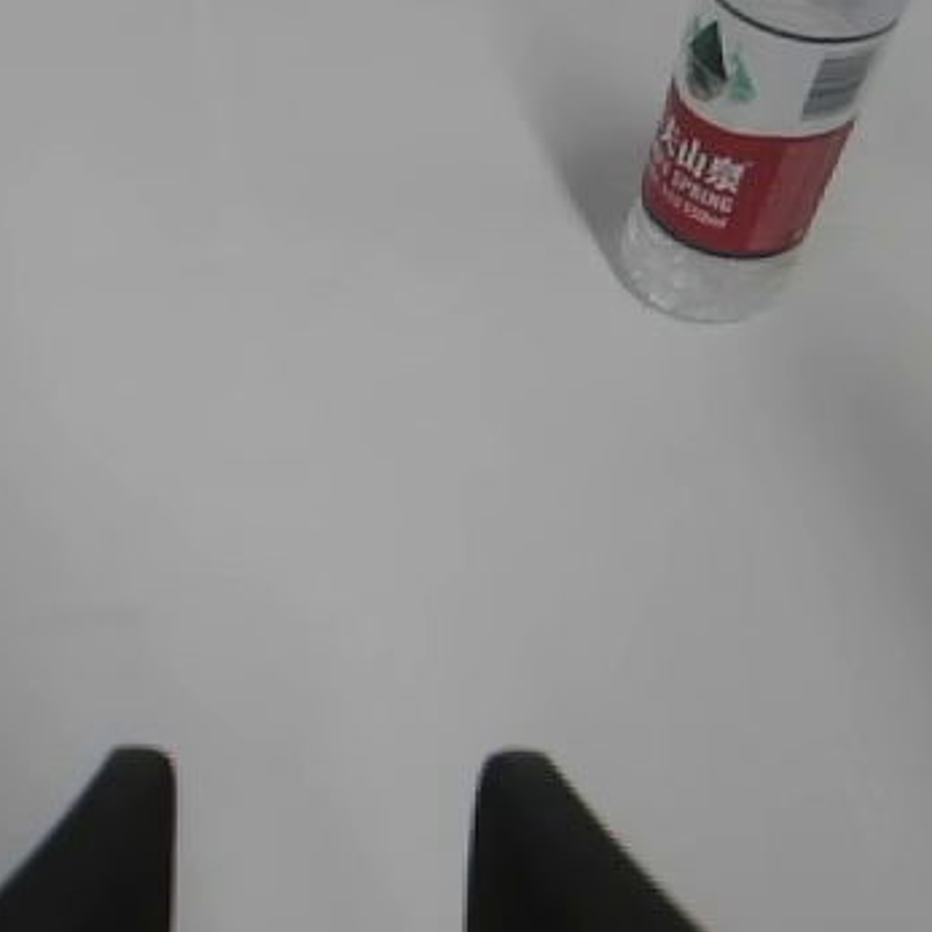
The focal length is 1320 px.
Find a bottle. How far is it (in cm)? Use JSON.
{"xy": [764, 127], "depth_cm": 41.1}
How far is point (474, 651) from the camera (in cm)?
38.1
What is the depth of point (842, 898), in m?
0.336
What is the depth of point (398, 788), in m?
0.353
